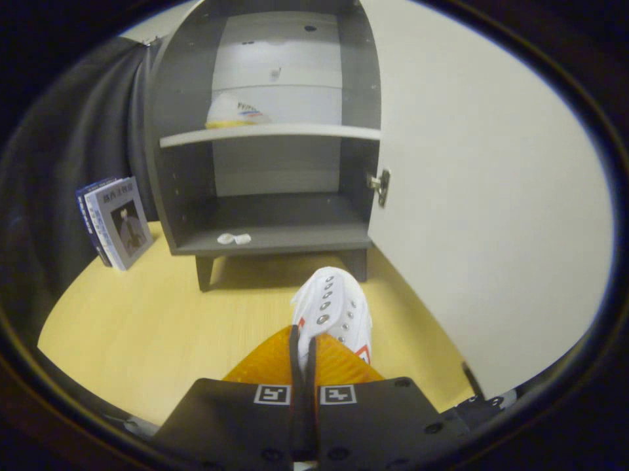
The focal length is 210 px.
From the camera's viewpoint, the farther of the grey shoe cabinet seen at (267, 223) and the small white scrap seen at (230, 238) is the grey shoe cabinet.
Measured from the camera, the spot at pixel (482, 301) is 133 mm away.
Comparing the spot at pixel (217, 385) with the spot at pixel (447, 106), the nearer to the camera is the spot at pixel (217, 385).
